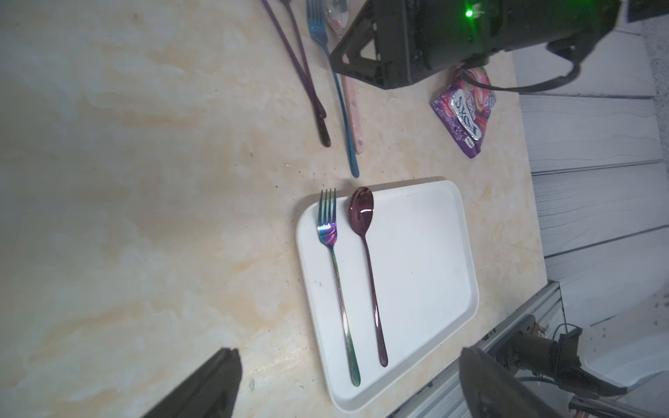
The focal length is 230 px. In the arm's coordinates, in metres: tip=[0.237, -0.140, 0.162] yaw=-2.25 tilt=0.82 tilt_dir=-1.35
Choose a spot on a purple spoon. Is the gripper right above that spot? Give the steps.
Purple spoon: pixel (361, 209)
Going straight down, the gripper lands at: (253, 295)
Offset right in the image ≈ 0.112 m
Offset up in the image ≈ 0.080 m
Image right, in the arm's axes = (cos(yaw), sin(yaw)) = (cos(-2.25), sin(-2.25)) = (-0.628, -0.778)
Image up, in the arm's axes = (-sin(yaw), cos(yaw)) = (0.778, -0.628)
Move = offset right × image right + offset up × image up = 0.112 × (-0.628, -0.778) + 0.080 × (0.778, -0.628) = (-0.008, -0.137) m
Goal = tip + move = (0.237, -0.140) + (-0.008, -0.137) = (0.229, -0.277) m
Length of the move = √((-0.008)² + (-0.137)²) = 0.137 m
Lined up (within 0.02 m)? 0.137 ≥ 0.02, so no
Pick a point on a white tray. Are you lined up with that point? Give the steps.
White tray: pixel (416, 234)
Going straight down, the gripper lands at: (253, 295)
Offset right in the image ≈ 0.227 m
Offset up in the image ≈ 0.058 m
Image right, in the arm's axes = (cos(yaw), sin(yaw)) = (cos(-2.25), sin(-2.25)) = (-0.628, -0.778)
Image up, in the arm's axes = (-sin(yaw), cos(yaw)) = (0.778, -0.628)
Move = offset right × image right + offset up × image up = 0.227 × (-0.628, -0.778) + 0.058 × (0.778, -0.628) = (-0.097, -0.213) m
Goal = tip + move = (0.237, -0.140) + (-0.097, -0.213) = (0.140, -0.353) m
Length of the move = √((-0.097)² + (-0.213)²) = 0.234 m
Lined up (within 0.02 m)? 0.234 ≥ 0.02, so no
